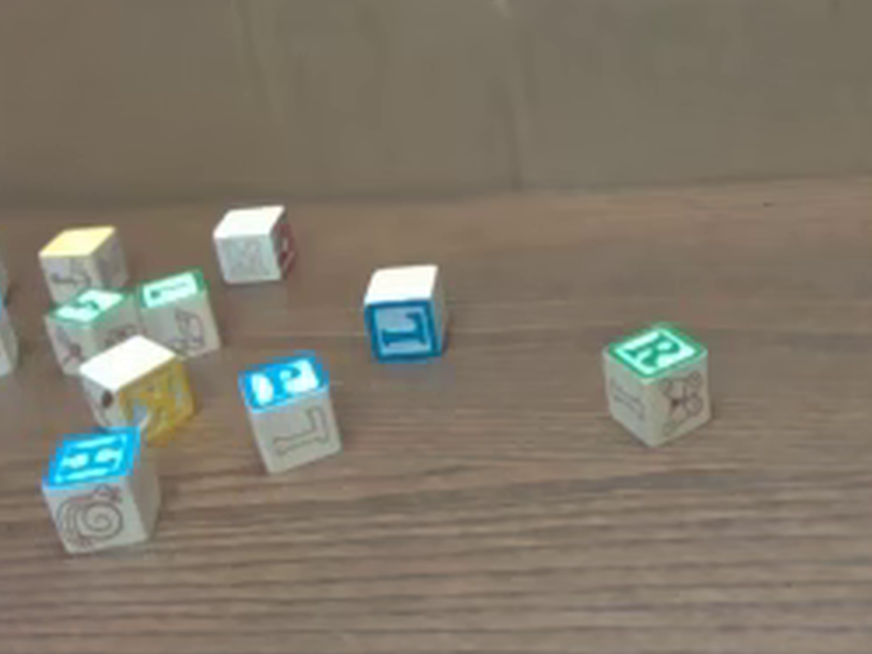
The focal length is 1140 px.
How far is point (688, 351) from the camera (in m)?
0.418
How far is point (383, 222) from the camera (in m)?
0.641
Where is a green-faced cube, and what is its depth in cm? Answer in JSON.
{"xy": [656, 361], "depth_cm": 41.7}
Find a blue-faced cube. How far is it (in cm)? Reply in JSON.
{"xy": [103, 494], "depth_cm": 39.3}
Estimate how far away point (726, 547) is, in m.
0.370
